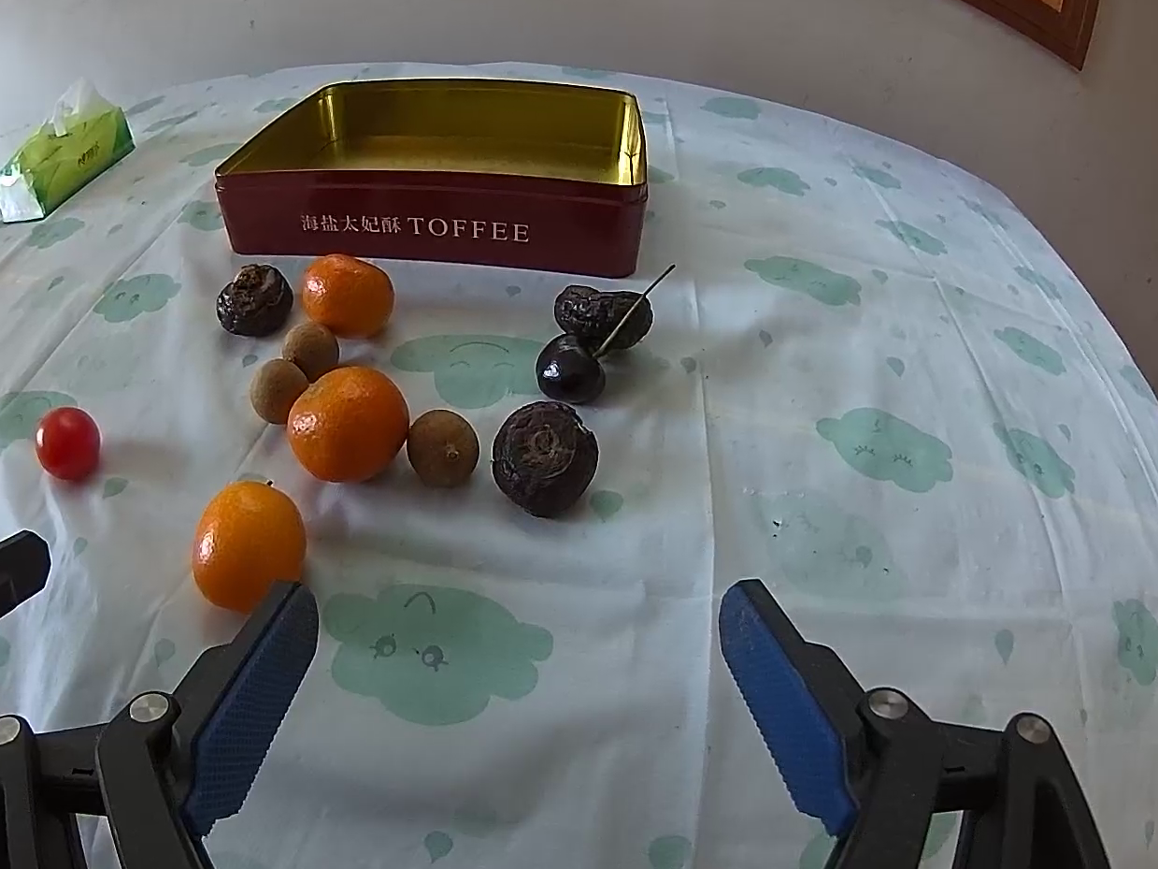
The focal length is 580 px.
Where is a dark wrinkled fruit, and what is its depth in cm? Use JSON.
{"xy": [547, 456], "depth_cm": 18.3}
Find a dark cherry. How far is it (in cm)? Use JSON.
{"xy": [567, 371], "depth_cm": 21.2}
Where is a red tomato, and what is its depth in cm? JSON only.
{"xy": [68, 442], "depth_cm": 17.8}
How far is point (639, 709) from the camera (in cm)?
14.9
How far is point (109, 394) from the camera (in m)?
0.223
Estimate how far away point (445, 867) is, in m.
0.118
